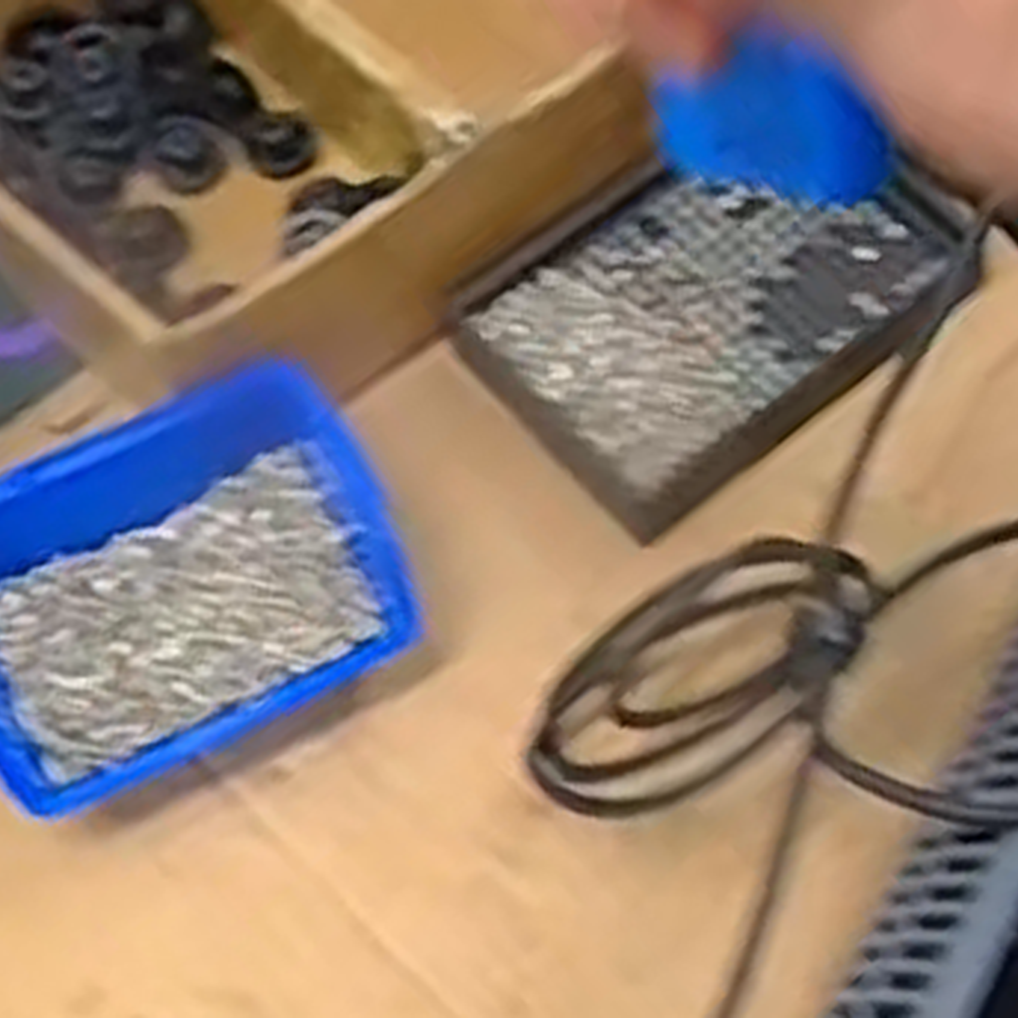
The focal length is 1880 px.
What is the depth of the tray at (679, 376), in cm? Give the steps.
Edge pixels: (547, 450), (915, 167)
True size ≈ 13.4 cm
Size in pixels = √((915 − 547)² + (450 − 167)²) = 464 px
Distance = focal length × true size ÷ size in pixels = 1880 × 13.4 ÷ 464 = 54.3 cm
